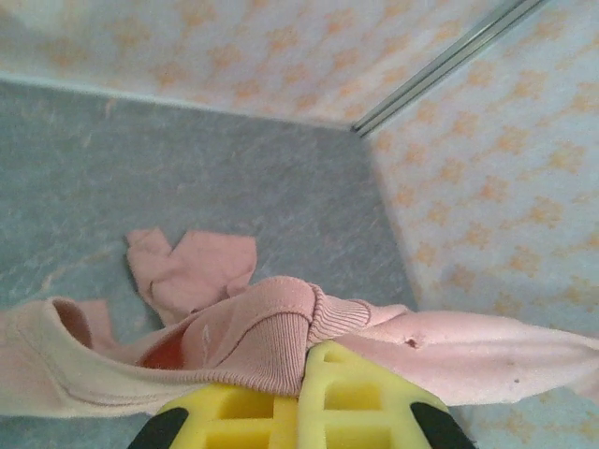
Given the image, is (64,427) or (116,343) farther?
(116,343)

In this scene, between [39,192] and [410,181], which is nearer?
[39,192]

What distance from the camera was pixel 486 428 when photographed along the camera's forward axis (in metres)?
0.719

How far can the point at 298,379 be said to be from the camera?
0.073 meters

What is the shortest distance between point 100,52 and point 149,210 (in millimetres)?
227

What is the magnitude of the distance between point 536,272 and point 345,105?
1.626 feet

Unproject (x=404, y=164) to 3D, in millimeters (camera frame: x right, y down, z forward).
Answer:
(251, -140, 839)

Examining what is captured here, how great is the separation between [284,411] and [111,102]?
1.952ft

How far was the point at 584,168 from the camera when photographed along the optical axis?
1.889 ft

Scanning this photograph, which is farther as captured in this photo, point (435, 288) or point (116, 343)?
point (435, 288)

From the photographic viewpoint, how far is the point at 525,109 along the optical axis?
637 mm

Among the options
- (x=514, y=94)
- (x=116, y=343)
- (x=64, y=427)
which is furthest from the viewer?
(x=514, y=94)

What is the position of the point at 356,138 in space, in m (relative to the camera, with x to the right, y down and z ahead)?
(0.145, -0.206, 0.874)

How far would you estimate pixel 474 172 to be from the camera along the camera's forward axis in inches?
28.12

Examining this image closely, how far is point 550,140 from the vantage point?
0.610 metres

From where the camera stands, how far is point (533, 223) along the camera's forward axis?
636mm

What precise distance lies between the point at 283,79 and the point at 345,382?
2.195 ft

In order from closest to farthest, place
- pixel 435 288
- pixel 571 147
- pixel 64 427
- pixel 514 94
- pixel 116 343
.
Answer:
pixel 64 427, pixel 116 343, pixel 571 147, pixel 514 94, pixel 435 288

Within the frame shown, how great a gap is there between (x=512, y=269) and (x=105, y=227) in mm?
677

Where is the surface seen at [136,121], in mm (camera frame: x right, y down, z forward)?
(-243, -160, 560)

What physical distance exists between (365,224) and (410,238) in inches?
5.08

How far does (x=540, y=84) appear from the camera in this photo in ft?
2.025

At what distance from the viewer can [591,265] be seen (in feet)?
1.888
